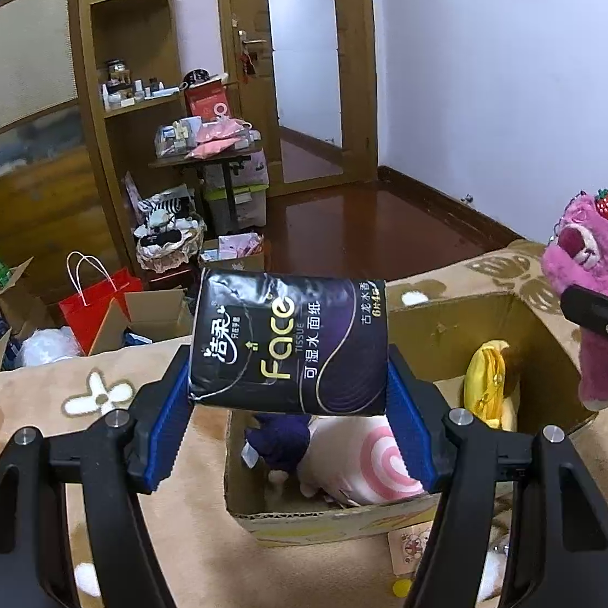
If the arm is centered on the yellow plush near (490,383) and needs to be centered on the black tissue pack, does it move left or right in the camera view? Format: JSON

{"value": "left"}

If a bug swapped left and right in a detector, which object would it wrongly call the right one, the pink swirl or the yellow plush near (490,383)? Format: JSON

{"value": "the pink swirl"}

Advising a photographer using on-camera flash on two matching objects: which risks being overexposed, the pink swirl or the black tissue pack? Format: JSON

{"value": "the black tissue pack"}

